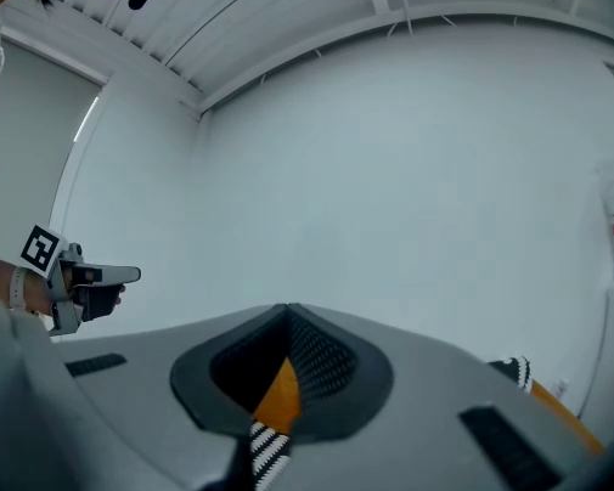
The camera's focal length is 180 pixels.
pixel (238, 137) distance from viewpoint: 1307 millimetres.
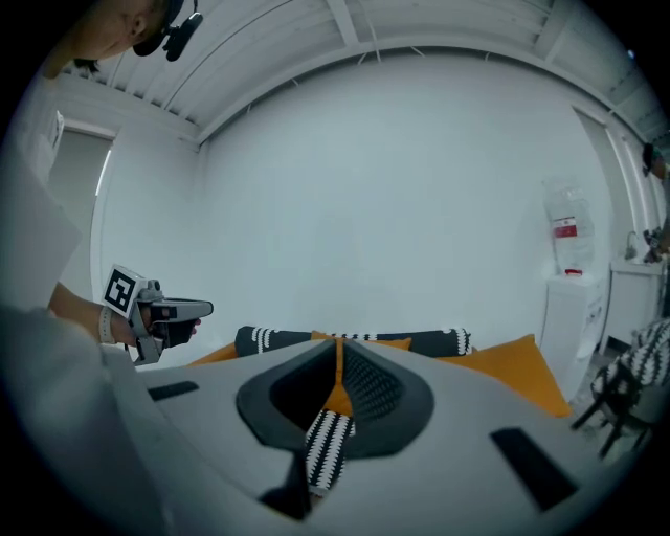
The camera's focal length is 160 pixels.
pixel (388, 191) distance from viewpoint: 786 millimetres.
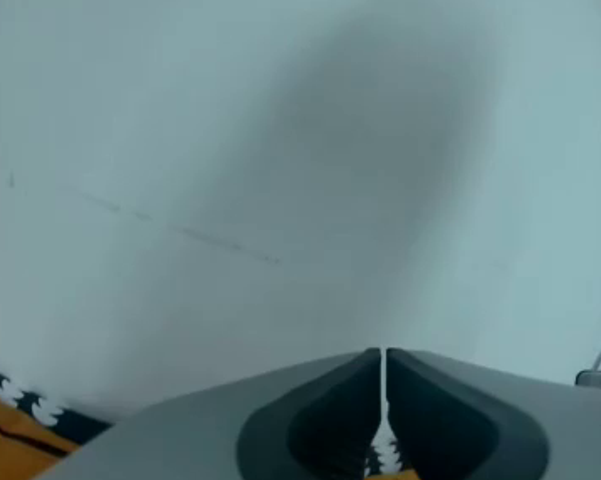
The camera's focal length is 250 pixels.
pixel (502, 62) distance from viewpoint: 258 millimetres.
